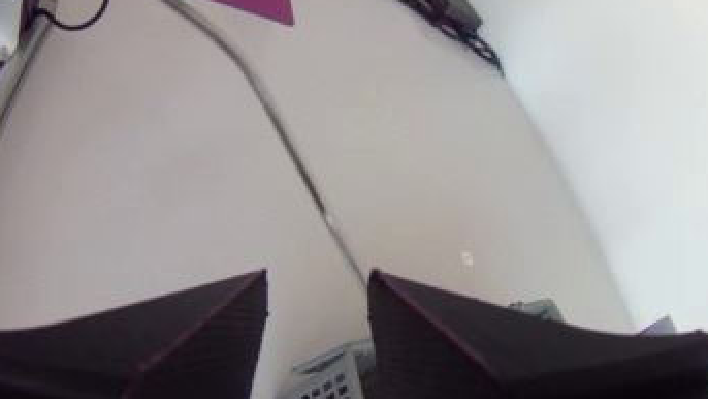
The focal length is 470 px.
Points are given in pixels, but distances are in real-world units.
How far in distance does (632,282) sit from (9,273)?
85.4cm

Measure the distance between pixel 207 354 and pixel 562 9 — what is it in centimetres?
107.4

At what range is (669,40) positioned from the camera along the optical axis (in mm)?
682

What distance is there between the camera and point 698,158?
62.6 cm

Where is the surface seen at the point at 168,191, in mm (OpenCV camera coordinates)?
(-160, -5, 383)

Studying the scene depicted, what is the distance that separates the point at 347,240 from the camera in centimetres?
46.4

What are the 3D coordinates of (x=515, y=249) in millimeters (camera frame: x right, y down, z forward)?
(221, 70, 617)

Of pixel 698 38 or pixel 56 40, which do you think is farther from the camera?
pixel 698 38

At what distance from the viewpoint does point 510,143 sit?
2.697ft

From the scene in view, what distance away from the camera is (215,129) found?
458mm

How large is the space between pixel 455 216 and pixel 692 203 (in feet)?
1.418

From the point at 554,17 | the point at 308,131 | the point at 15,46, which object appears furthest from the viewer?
the point at 554,17

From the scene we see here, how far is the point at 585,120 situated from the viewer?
0.844 meters

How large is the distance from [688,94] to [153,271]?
2.733 feet

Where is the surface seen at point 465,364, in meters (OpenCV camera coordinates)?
(0.013, 0.020, 0.052)

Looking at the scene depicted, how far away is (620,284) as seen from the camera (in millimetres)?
726

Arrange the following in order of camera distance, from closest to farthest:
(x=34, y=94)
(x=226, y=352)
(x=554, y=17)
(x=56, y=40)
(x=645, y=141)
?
(x=226, y=352) < (x=34, y=94) < (x=56, y=40) < (x=645, y=141) < (x=554, y=17)

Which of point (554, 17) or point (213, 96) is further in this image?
point (554, 17)

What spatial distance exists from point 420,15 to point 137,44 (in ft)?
2.355

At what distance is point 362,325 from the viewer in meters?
0.409

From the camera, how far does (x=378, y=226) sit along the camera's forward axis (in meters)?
0.500

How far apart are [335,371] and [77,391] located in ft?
0.757

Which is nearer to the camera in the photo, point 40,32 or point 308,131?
point 40,32
